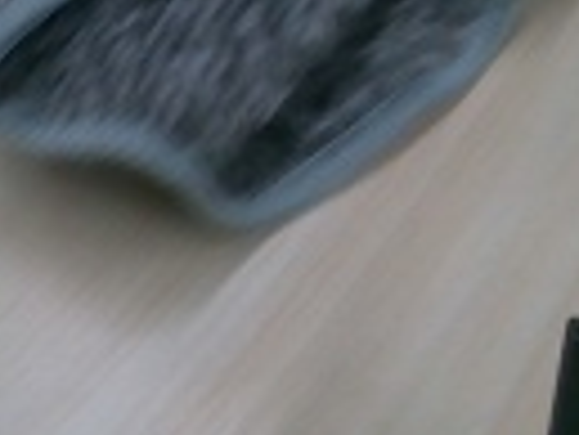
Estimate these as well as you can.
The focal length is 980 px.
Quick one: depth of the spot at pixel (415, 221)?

approximately 15.3 cm

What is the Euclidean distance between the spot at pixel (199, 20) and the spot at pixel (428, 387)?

approximately 5.8 cm

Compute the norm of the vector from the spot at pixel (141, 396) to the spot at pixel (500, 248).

approximately 5.9 cm

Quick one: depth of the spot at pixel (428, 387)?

approximately 13.7 cm

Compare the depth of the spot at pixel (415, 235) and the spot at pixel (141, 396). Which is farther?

the spot at pixel (415, 235)

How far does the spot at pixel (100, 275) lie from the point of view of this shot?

approximately 13.6 cm

